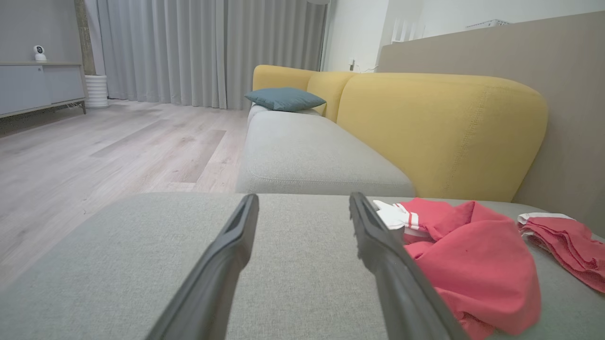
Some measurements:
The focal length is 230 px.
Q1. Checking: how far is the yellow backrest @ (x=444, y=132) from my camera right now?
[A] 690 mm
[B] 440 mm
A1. [A] 690 mm

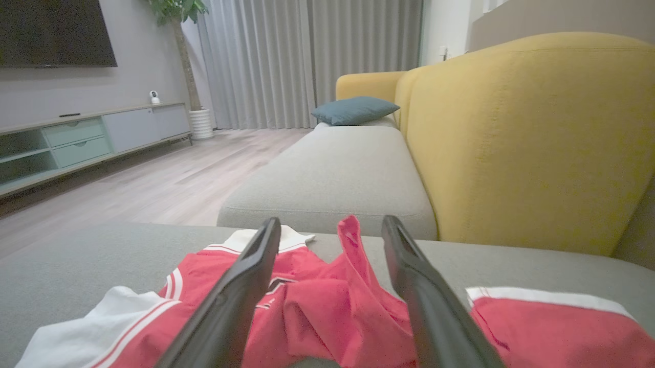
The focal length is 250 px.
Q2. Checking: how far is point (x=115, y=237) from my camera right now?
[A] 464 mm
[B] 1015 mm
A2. [A] 464 mm

